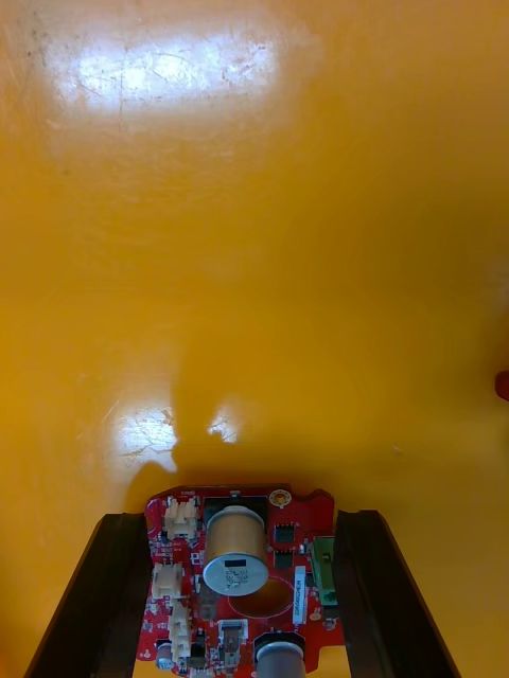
measured distance pixel (386, 167) to pixel (460, 525) (centimetres) ... 10
lens-to-pixel (380, 278) distance (centimetres) ... 9
est. distance pixel (313, 645) to pixel (187, 292) (centimetres) ... 13
distance camera to pixel (233, 289) (centimetres) ... 10
